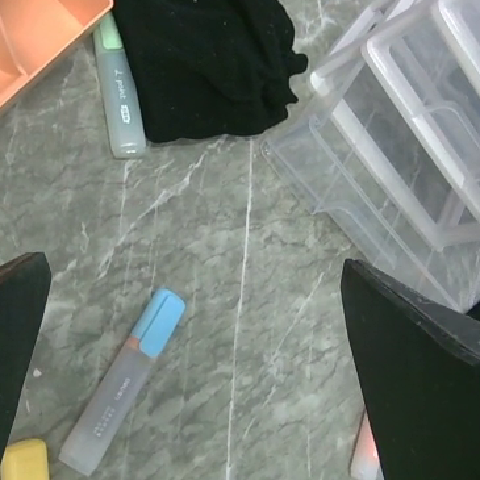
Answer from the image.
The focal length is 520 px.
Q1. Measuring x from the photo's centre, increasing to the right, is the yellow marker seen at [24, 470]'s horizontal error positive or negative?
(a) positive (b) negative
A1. (b) negative

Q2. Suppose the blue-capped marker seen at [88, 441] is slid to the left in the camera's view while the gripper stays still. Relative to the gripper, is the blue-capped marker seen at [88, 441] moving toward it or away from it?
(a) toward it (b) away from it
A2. (b) away from it

